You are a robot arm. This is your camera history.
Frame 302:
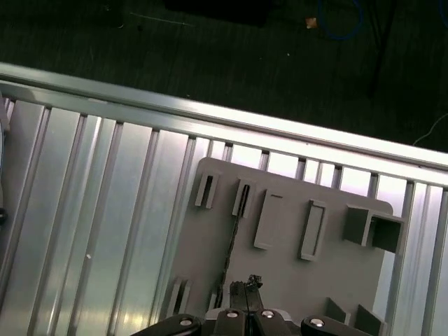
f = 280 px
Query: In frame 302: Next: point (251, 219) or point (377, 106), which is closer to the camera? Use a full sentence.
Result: Of point (251, 219) and point (377, 106), the shallower in depth is point (251, 219).
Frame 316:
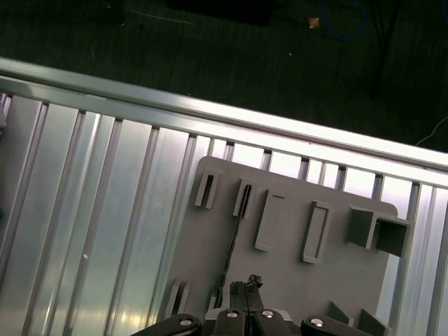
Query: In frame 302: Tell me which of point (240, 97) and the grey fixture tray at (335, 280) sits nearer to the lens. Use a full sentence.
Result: Between point (240, 97) and the grey fixture tray at (335, 280), the one more in the foreground is the grey fixture tray at (335, 280).
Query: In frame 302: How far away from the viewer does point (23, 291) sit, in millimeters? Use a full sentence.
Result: Looking through the camera, point (23, 291) is about 281 mm away.
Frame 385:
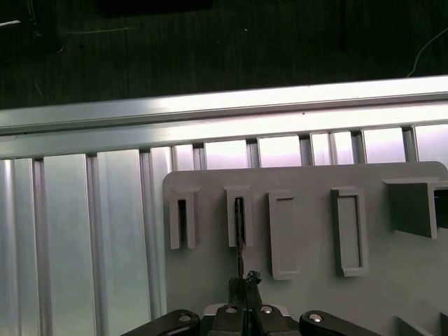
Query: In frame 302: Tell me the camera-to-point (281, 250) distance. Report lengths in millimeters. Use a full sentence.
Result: The estimated depth of point (281, 250) from the camera is 280 mm.
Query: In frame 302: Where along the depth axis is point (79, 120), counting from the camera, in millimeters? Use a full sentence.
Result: Relative to the camera, point (79, 120) sits at a depth of 293 mm.
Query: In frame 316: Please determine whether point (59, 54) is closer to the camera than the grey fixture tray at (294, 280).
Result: Nope.
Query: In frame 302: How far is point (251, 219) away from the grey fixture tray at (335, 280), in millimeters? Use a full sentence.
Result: Going straight from point (251, 219) to the grey fixture tray at (335, 280) covers 106 mm.
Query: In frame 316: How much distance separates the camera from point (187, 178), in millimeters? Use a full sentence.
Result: The camera is separated from point (187, 178) by 283 mm.
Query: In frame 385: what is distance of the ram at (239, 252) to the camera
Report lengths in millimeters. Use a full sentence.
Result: The distance from the camera to the ram at (239, 252) is 180 mm.
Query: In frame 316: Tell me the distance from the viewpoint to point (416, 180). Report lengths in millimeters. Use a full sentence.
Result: The estimated depth of point (416, 180) from the camera is 287 mm.
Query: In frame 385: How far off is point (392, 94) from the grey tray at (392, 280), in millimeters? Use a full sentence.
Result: The grey tray at (392, 280) and point (392, 94) sit about 137 mm from each other.
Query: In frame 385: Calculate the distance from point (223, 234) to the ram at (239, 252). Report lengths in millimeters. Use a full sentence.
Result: The estimated distance from the ram at (239, 252) to point (223, 234) is 20 mm.
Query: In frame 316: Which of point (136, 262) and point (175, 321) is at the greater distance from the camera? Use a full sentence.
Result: Of point (136, 262) and point (175, 321), the more remote from the camera is point (136, 262).
